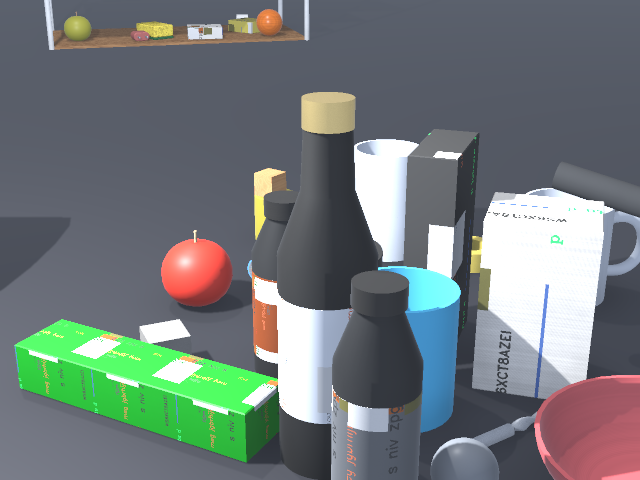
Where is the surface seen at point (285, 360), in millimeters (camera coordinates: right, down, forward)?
(-21, 72, 535)

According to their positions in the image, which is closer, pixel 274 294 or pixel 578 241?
pixel 578 241

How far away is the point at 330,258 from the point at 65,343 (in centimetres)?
24.3

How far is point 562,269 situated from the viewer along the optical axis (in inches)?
23.71

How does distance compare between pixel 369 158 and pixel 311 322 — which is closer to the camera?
pixel 311 322

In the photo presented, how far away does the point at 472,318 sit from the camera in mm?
763

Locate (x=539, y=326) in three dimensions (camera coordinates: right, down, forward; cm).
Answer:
(15.2, 6.0, 62.1)

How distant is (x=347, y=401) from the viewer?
0.465m

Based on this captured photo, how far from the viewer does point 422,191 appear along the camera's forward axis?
0.643 metres

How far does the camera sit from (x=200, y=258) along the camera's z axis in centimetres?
75.6

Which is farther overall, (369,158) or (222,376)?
(369,158)

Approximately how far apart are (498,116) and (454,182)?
2.897 ft

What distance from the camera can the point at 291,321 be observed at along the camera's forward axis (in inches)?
20.50

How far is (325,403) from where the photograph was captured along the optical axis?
530mm

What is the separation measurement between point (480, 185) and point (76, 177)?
0.514 metres

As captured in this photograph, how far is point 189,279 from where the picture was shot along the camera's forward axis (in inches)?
29.62

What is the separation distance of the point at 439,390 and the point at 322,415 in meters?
0.099
